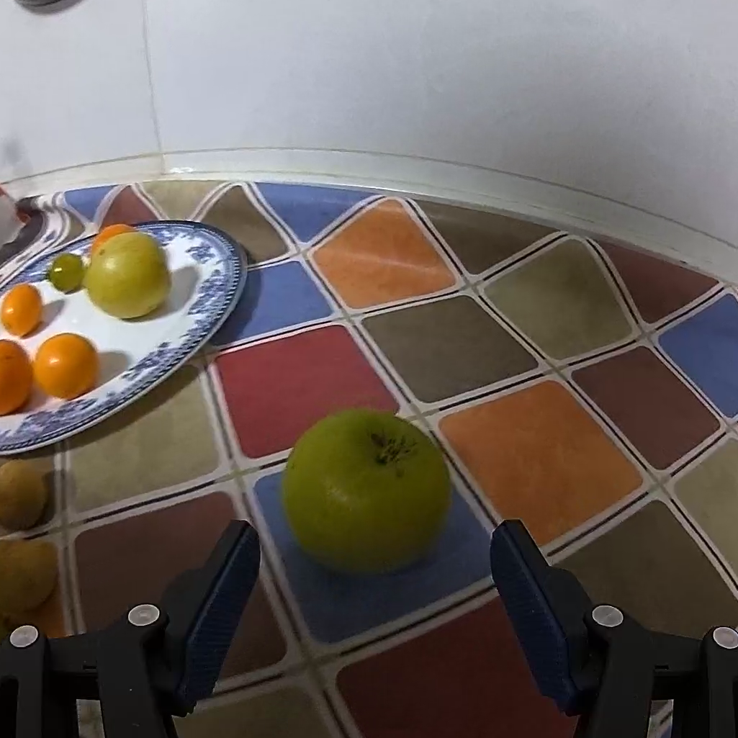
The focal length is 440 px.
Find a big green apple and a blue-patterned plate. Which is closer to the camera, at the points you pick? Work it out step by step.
Big green apple: at (366, 488), depth ~ 11.1 cm
Blue-patterned plate: at (218, 301), depth ~ 21.6 cm
Depths: 11.1 < 21.6
Answer: big green apple
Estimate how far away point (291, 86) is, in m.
0.228
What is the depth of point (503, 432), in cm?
17.7
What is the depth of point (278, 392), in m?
0.189
